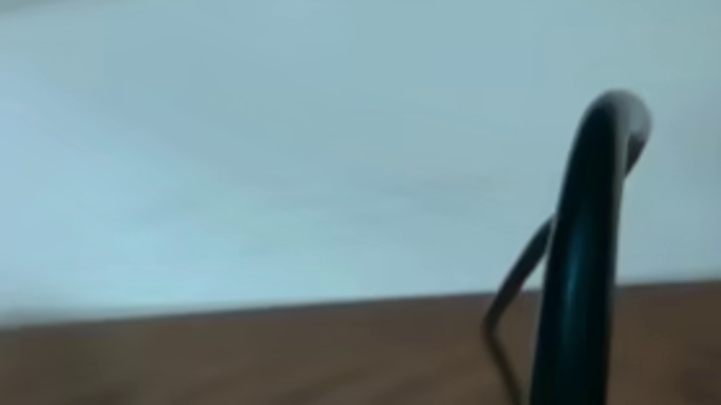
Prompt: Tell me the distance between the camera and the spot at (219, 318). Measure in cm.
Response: 85.4 centimetres.

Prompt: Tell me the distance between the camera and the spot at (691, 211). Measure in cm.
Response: 59.4 centimetres.

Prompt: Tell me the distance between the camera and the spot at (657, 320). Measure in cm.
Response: 64.9 centimetres.

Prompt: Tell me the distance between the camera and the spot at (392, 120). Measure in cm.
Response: 58.7 centimetres.

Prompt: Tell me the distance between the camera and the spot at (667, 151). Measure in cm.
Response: 55.2 centimetres.

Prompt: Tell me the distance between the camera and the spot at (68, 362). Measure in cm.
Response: 90.0 centimetres.

